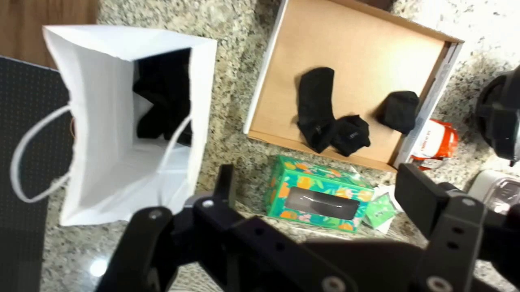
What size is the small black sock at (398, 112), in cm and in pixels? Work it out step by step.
True span ≈ 9.6 cm
Opposite edges: (392, 128), (408, 91)
Span in pixels = √((408 - 392)² + (128 - 91)²) = 40 px
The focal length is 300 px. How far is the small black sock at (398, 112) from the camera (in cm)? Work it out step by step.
Depth = focal length × true span / span in pixels = 300 × 9.6 / 40 = 72.0 cm
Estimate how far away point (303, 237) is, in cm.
68.0
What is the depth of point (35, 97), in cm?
138.6
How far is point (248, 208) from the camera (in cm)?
74.6
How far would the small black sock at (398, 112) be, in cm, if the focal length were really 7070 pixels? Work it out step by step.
Depth = focal length × true span / span in pixels = 7070 × 9.6 / 40 = 1696.8 cm
